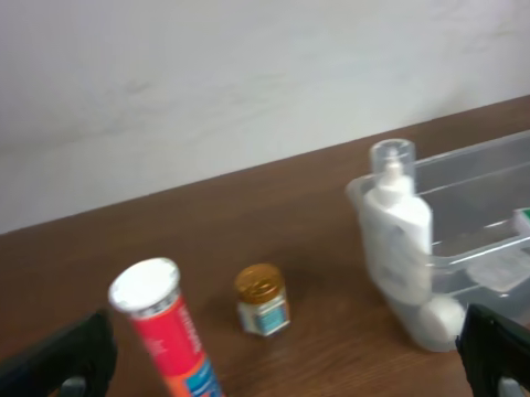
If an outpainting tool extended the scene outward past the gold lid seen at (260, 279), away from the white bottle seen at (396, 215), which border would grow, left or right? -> Left
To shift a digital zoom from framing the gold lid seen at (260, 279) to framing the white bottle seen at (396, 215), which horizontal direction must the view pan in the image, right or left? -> Right
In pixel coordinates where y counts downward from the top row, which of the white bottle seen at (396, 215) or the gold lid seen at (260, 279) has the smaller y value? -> The white bottle
